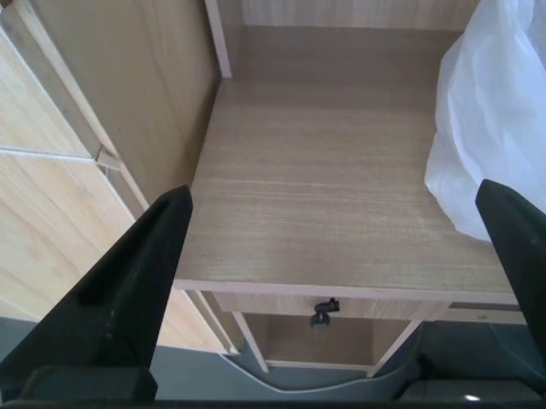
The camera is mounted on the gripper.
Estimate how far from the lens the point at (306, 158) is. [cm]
47 centimetres
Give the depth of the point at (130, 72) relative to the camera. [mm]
358 millimetres
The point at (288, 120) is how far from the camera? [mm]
508 millimetres
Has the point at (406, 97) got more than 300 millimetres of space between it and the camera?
yes
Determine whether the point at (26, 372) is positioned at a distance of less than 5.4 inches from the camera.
yes
